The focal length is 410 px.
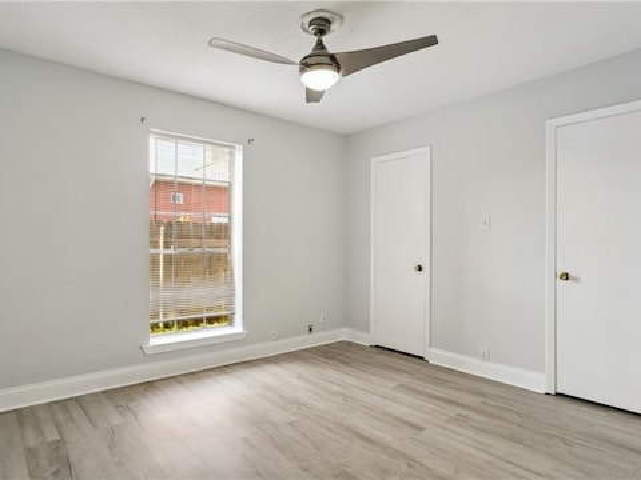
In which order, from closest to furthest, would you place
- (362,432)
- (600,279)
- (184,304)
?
(362,432), (600,279), (184,304)

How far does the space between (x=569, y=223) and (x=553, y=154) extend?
0.61m

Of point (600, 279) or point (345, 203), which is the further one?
point (345, 203)

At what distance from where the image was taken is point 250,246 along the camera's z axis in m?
4.44

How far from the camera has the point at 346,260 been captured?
544 centimetres

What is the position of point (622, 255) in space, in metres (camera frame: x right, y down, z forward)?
(2.27, 0.12, 3.20)

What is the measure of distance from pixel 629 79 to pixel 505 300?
78.5 inches

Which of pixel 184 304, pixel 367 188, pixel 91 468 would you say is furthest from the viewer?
pixel 367 188

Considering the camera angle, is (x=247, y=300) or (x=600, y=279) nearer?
(x=600, y=279)

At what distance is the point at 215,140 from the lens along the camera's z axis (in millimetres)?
4138

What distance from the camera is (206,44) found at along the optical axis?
9.56 ft

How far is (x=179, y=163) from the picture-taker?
3.98 m

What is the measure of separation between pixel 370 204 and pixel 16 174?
3.64 m

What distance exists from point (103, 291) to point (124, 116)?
1.55m

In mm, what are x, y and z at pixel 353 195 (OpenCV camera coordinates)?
(416, -587, 5355)

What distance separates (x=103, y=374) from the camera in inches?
132

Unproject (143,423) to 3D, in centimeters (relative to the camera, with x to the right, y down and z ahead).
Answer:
(-123, 127, 275)

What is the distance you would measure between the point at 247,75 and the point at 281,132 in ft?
4.30

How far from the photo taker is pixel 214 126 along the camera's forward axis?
4.12m

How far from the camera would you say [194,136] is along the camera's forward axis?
398cm

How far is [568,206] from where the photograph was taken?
3483 millimetres

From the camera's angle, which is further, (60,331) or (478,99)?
(478,99)

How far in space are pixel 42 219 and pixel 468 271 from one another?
3849 millimetres
